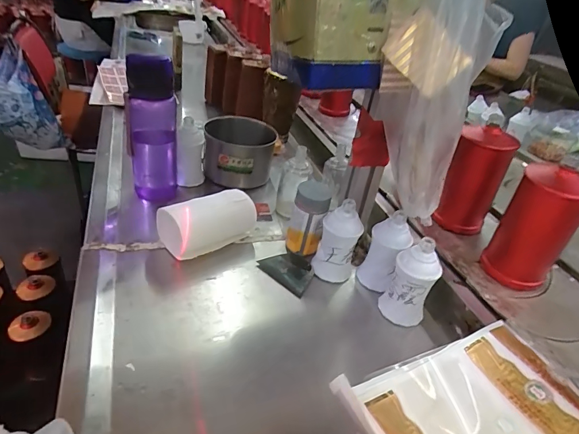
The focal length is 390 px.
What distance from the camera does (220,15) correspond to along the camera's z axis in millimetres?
1900

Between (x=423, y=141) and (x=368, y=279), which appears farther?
(x=368, y=279)

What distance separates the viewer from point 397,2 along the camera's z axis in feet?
1.289

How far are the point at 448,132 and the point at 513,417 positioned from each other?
0.927 feet

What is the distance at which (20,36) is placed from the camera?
1387 mm

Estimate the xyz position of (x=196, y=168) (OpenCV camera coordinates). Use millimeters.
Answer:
(-171, -90, 716)

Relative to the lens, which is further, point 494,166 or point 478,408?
point 494,166

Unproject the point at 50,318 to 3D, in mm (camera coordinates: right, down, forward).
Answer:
(-556, 237, 901)

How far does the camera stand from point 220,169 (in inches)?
27.59

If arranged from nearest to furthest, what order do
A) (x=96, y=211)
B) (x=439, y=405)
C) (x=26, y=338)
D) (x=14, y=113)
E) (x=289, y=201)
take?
(x=439, y=405)
(x=289, y=201)
(x=26, y=338)
(x=14, y=113)
(x=96, y=211)

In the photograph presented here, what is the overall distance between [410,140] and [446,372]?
0.246m

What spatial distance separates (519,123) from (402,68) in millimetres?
815

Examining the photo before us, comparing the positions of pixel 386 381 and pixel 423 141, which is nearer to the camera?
pixel 386 381

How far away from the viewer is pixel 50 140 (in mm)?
1195

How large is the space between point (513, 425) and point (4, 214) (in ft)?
5.276

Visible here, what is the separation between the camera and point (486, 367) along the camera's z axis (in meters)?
0.398

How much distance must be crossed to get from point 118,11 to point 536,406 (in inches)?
84.63

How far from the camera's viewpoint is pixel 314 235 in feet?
1.874

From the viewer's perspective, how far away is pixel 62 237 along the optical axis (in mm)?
1322

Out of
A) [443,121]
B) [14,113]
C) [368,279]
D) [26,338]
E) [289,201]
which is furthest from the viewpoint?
[14,113]

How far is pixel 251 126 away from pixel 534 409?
24.57 inches

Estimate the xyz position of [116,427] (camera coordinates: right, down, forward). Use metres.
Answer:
(-0.153, 0.186, 0.342)

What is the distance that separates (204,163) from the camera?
2.340ft
